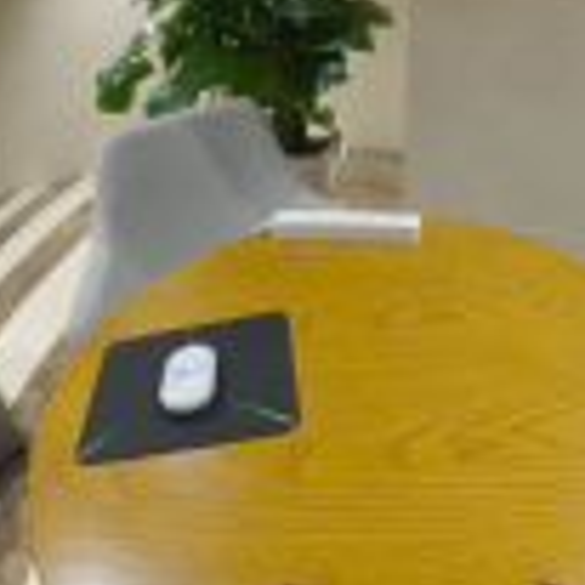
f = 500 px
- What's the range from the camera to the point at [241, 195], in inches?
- Its depth is about 54.6 in.
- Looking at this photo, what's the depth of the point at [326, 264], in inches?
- About 28.7 in.
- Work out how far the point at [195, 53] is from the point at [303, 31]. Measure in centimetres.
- approx 36.5 cm
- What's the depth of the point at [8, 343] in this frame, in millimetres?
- Around 2168 mm.
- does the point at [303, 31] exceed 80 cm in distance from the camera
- Yes.
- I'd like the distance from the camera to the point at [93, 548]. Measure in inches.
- Somewhere near 15.0 in.
